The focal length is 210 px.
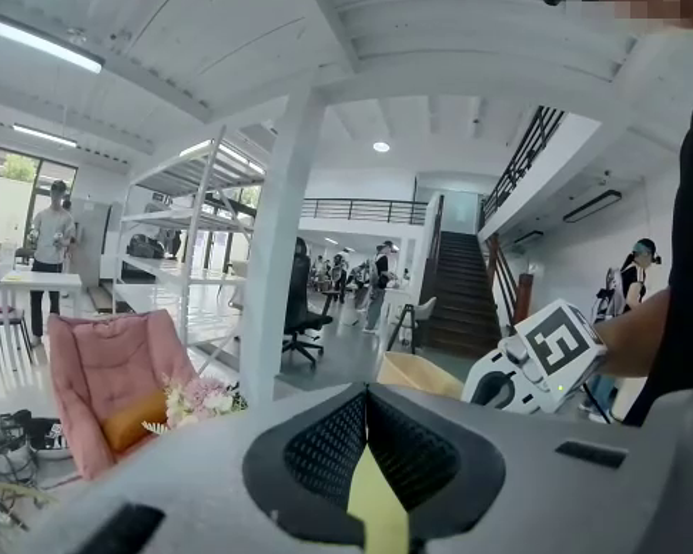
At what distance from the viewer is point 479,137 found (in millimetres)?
5598

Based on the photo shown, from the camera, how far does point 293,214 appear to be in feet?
5.11

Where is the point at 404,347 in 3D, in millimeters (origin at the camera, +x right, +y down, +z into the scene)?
(804, 1000, 2872)

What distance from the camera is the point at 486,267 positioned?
4.46m

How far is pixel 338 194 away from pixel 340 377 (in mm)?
7107

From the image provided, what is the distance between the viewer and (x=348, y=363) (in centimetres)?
218.2

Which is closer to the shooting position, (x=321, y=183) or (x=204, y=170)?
(x=204, y=170)

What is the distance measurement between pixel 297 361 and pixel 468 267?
4344 mm

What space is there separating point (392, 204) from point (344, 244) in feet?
7.28

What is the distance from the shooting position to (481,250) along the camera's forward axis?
207.38 inches

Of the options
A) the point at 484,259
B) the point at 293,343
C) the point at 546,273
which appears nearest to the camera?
the point at 293,343

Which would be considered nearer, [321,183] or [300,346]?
[300,346]

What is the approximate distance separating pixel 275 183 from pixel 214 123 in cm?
157.8

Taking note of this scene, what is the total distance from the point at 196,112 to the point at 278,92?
118.8 cm

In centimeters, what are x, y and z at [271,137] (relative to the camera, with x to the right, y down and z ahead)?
(-240.0, -434.2, 592.0)

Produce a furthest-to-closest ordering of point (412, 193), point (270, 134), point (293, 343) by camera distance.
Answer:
point (412, 193)
point (270, 134)
point (293, 343)

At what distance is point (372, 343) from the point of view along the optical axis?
9.865ft

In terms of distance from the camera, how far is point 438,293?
401.0 centimetres

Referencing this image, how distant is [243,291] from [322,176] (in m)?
6.99

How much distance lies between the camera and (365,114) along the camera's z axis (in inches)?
230.38

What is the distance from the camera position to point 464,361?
2.48 metres

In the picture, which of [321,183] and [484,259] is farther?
[321,183]

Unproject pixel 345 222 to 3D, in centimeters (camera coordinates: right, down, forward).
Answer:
(-3.8, -196.1, 752.1)
